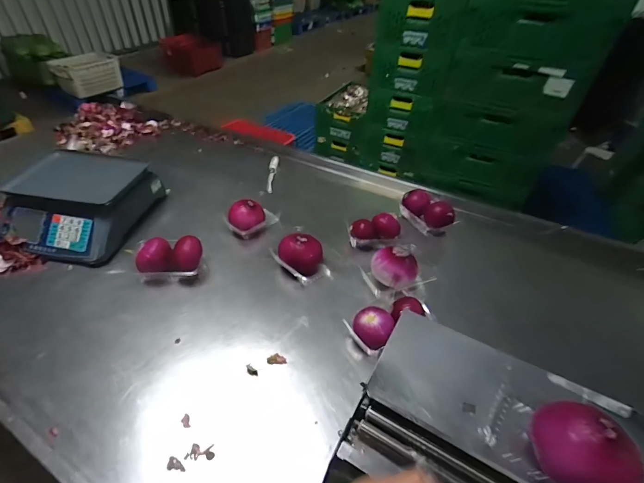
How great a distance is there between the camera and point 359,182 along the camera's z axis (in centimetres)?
124.8

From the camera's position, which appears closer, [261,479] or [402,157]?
[261,479]

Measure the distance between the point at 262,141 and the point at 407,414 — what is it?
1.255 m

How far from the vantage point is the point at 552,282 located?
119.8cm

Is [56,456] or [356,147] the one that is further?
[356,147]

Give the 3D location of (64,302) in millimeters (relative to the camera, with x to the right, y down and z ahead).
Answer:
(-613, 145, 748)

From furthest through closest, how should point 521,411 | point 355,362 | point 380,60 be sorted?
point 380,60 > point 355,362 > point 521,411

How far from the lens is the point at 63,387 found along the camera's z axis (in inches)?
23.14

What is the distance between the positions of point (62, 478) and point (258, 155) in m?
1.128

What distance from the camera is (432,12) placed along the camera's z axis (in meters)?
1.728

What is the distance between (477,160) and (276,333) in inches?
72.64

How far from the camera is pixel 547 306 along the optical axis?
125.3 cm

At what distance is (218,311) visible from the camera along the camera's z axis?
0.768 metres

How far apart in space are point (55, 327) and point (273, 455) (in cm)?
55.9

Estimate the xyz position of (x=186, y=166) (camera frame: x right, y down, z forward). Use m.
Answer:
(-0.512, -0.281, 1.243)

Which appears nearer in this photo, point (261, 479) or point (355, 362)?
point (261, 479)

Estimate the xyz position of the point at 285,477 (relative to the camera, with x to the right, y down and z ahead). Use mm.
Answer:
(-60, 384, 520)

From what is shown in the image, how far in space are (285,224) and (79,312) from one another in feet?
2.013

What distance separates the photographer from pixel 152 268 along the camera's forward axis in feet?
2.537

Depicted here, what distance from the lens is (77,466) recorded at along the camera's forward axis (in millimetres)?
491

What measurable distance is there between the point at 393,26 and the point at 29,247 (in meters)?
1.916

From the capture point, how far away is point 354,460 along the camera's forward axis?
1.298 ft

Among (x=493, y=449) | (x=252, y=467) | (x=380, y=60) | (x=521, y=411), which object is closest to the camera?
(x=493, y=449)
